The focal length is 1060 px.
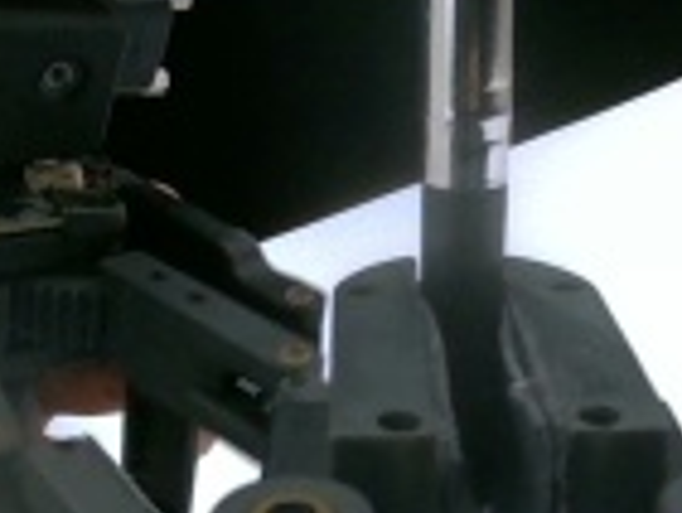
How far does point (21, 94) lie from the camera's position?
195mm

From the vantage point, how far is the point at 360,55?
129.3cm

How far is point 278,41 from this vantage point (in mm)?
1252

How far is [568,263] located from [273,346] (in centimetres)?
28.1

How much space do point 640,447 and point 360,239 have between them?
44.4 centimetres

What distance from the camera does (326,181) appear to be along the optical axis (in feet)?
4.33

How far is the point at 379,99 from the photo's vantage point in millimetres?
1315

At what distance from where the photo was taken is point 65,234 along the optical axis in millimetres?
192

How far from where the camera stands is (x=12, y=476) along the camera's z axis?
130 millimetres

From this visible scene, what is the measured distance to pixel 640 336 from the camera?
0.36 m

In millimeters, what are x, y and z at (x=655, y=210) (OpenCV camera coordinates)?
(137, -20, 455)

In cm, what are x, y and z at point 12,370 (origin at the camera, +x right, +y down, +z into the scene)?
(-5.9, 2.1, 19.1)

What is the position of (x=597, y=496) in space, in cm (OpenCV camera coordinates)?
(1.9, 1.8, 7.6)

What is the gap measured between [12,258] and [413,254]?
1.036 ft

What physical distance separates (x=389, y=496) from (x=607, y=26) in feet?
4.74

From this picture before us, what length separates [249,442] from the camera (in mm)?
174

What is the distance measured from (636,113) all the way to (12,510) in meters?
0.51
